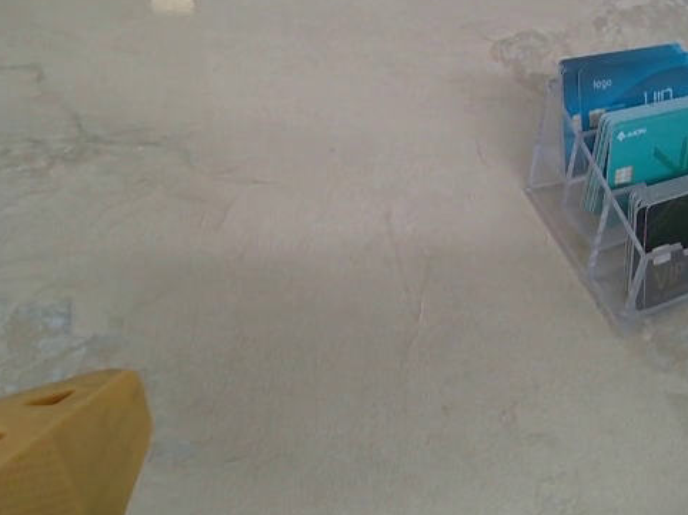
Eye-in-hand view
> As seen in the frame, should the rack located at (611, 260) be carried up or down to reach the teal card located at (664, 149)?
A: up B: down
A
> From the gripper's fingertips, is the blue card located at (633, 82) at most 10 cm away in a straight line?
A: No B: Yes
A
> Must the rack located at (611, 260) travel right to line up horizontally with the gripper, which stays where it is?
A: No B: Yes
A
